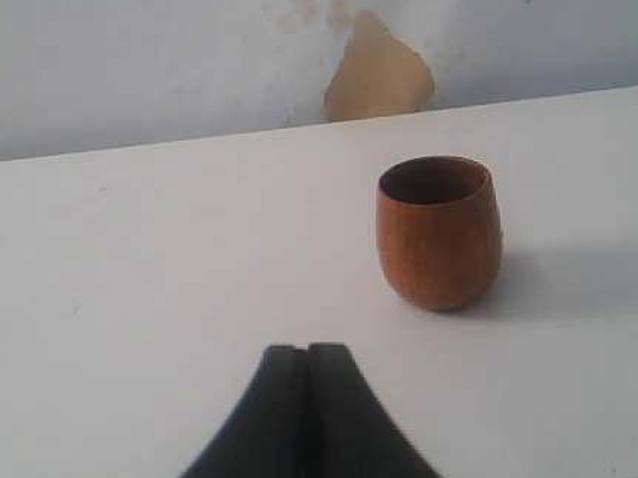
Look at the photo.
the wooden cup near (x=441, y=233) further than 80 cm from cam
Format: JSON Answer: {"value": false}
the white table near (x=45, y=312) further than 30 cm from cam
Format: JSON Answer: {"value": true}
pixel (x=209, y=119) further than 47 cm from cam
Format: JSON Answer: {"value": true}
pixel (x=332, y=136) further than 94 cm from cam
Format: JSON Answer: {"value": false}
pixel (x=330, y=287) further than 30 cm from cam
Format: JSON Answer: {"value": true}
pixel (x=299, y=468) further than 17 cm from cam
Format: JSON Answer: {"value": false}
